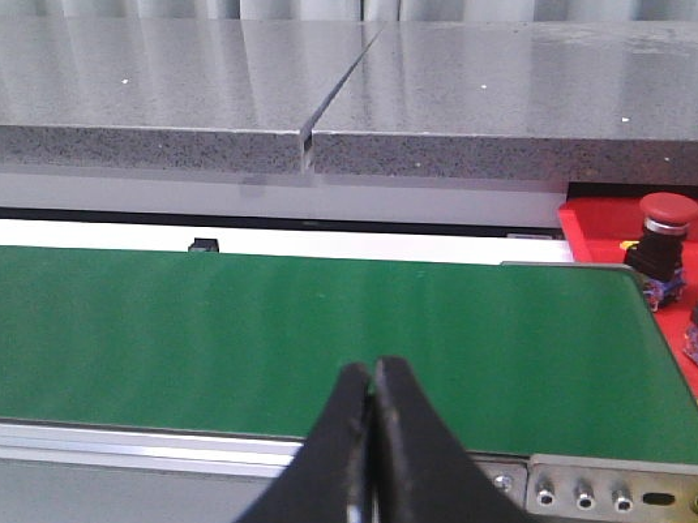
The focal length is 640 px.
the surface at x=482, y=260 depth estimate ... 53 centimeters
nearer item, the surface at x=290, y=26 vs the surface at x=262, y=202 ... the surface at x=262, y=202
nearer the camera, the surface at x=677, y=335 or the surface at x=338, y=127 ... the surface at x=677, y=335
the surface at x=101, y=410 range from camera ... 28 centimeters
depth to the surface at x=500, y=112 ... 57 centimeters
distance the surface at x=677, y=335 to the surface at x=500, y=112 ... 25 centimeters
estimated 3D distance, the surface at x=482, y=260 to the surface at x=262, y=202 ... 21 centimeters
